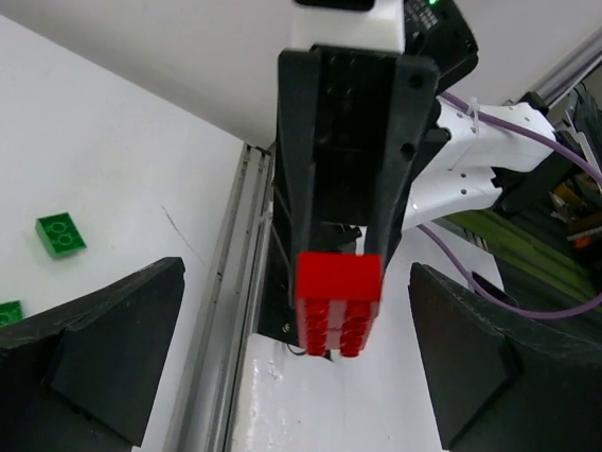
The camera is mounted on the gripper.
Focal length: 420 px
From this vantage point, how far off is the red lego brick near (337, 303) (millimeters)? Somewhere near 154 mm.
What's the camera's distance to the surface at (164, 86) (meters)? 0.71 m, roughly.
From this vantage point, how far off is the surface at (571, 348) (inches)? Looks like 3 in.
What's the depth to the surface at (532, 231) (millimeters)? I'd say 3605 mm.
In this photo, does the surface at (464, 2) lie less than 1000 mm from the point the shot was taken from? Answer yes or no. yes
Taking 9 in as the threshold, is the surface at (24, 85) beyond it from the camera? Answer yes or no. yes
